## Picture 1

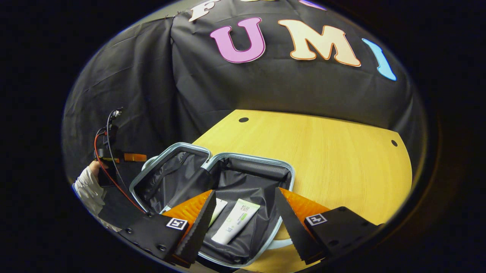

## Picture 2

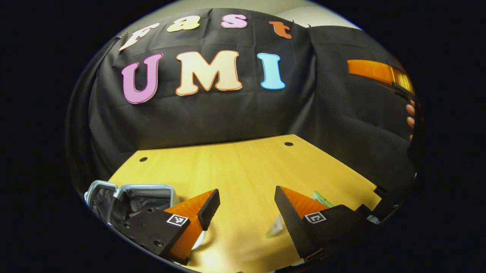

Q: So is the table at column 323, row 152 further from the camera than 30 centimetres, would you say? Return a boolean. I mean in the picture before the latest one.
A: true
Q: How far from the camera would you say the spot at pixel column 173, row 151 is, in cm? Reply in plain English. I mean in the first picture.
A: About 45.4 centimetres from the camera.
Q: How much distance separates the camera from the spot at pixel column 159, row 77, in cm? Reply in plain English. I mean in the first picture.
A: Roughly 58.8 centimetres from the viewpoint.
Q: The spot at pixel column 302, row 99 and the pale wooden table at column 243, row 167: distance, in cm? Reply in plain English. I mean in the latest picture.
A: Somewhere around 64.5 centimetres.
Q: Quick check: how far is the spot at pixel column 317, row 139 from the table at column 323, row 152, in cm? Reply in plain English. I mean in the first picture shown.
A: I'd say 8.5 centimetres.
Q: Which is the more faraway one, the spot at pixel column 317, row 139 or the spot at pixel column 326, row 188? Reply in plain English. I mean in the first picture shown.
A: The spot at pixel column 317, row 139 is the more distant one.
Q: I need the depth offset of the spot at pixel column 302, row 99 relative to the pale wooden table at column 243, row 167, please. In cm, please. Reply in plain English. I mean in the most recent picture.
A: The spot at pixel column 302, row 99 is 26.2 centimetres farther back.
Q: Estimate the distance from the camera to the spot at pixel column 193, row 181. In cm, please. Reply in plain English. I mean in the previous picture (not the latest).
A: The camera is 28.4 centimetres from the spot at pixel column 193, row 181.
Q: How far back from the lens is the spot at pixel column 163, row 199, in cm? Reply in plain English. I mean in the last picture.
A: It's 23.9 centimetres away.
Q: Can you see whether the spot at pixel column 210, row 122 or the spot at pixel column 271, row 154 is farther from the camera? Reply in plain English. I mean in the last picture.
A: It would be the spot at pixel column 210, row 122.
